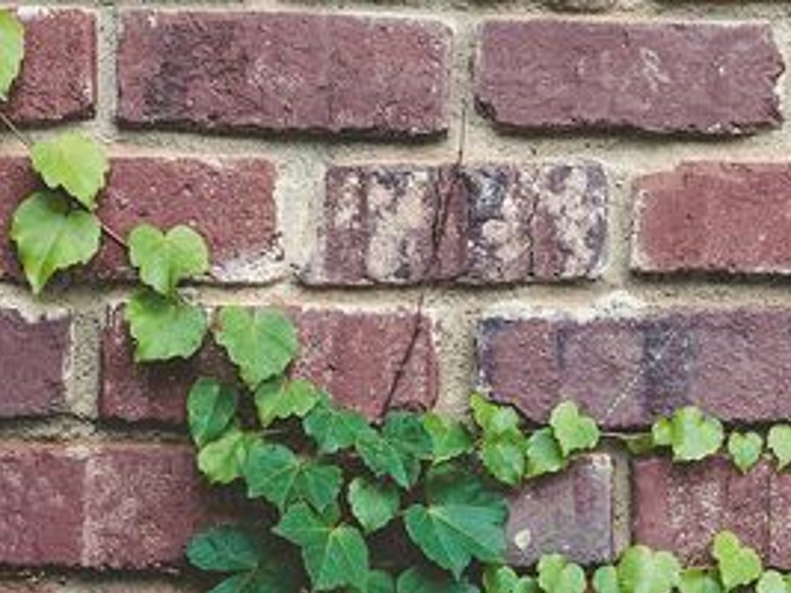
I want to know how far the green ivy leaf seen at column 51, row 235 is from the camera.
4.7 ft
Please compute the straight-line distance between the green ivy leaf seen at column 51, row 235 and the red brick seen at column 653, row 363.
1.2 ft
More than 0.091 ft wide: is that true of the green ivy leaf seen at column 51, row 235?
yep
camera to the red brick seen at column 653, row 363 distance pls
4.8 ft
